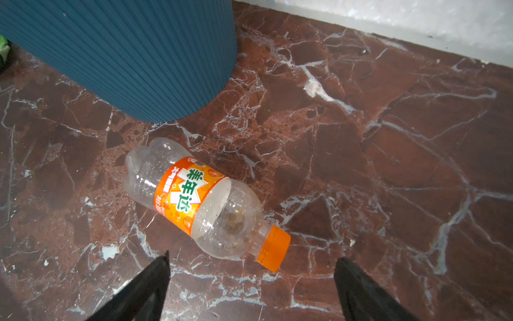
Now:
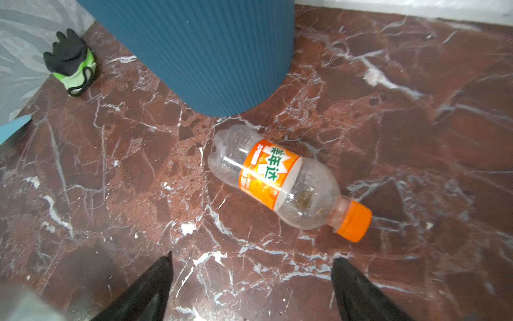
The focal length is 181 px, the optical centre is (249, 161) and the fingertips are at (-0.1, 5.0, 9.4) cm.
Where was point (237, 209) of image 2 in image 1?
[166, 229]
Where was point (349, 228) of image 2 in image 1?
[268, 257]
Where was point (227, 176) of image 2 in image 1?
[146, 199]
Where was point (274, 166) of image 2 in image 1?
[188, 195]
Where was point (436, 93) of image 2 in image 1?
[366, 109]
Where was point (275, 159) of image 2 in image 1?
[189, 185]
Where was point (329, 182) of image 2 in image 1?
[251, 207]
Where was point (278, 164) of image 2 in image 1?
[191, 192]
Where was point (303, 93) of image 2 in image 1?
[245, 100]
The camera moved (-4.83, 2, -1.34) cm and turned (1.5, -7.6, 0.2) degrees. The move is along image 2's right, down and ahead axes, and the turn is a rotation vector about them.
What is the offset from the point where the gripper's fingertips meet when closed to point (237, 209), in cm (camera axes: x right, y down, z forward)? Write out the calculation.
Match in image 1: (166, 229)
Lens distortion: small
Without the rotation = (166, 229) rotated by (-1.5, 7.6, -0.2) degrees = (193, 231)
Parallax in x = 193 - 237 = -44 px
Pixels from centre = 193 - 249 = -56 px
Depth = (focal length * move right - pixels from centre * move ahead) / parallax = (181 * (-4.83) - (-56) * (-1.34)) / (-44) = (-874.23 - 75.04) / (-44) = -949.27 / (-44) = 21.6 cm
Right of the camera: about -1.5 cm
Down from the camera: about 5.4 cm
From the fingertips = (right, down, depth) - fingertips = (-1.5, 5.4, 21.6) - (-0.1, 5.0, 9.4) = (-1.4, 0.4, 12.2) cm
Between the fingers? no
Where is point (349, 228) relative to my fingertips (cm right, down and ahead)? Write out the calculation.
Match in image 1: (268, 257)
Lens distortion: small
Without the rotation = (268, 257) rotated by (-1.5, 7.6, -0.2) degrees = (294, 265)
Parallax in x = 294 - 349 = -55 px
Pixels from centre = 294 - 249 = 45 px
Depth = (focal length * move right - pixels from centre * move ahead) / parallax = (181 * (-4.83) - 45 * (-1.34)) / (-55) = (-874.23 - (-60.3)) / (-55) = -813.93 / (-55) = 14.8 cm
Right of the camera: about 8.2 cm
Down from the camera: about 5.1 cm
From the fingertips = (right, down, depth) - fingertips = (8.2, 5.1, 14.8) - (-0.1, 5.0, 9.4) = (8.3, 0.1, 5.4) cm
Between the fingers? no
